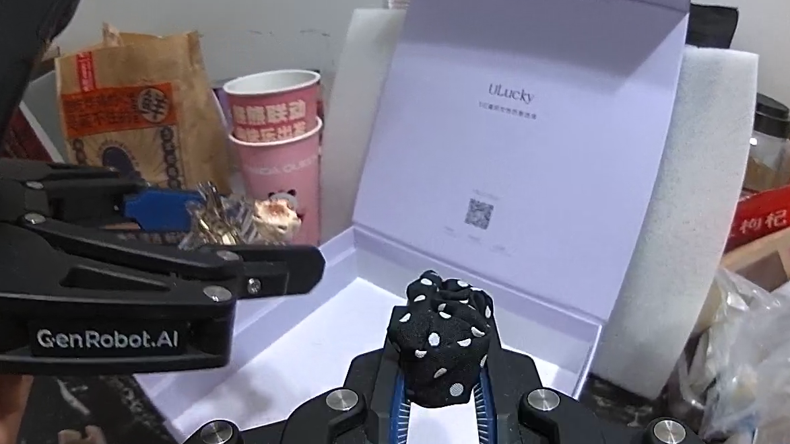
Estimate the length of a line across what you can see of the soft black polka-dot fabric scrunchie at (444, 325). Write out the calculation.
Real span ≈ 2.6 cm
Edge pixels: (389, 324), (485, 359)
Apparent span = √((485 − 389)² + (359 − 324)²) = 102 px
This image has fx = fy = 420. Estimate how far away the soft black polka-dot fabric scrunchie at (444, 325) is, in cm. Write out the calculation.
Depth = focal length × real span ÷ apparent span = 420 × 2.6 ÷ 102 = 10.7 cm
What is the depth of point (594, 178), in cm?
26.2
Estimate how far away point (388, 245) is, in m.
0.341
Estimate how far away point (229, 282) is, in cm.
10.4
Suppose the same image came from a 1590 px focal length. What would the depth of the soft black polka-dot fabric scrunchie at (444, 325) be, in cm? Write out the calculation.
Depth = focal length × real span ÷ apparent span = 1590 × 2.6 ÷ 102 = 40.5 cm
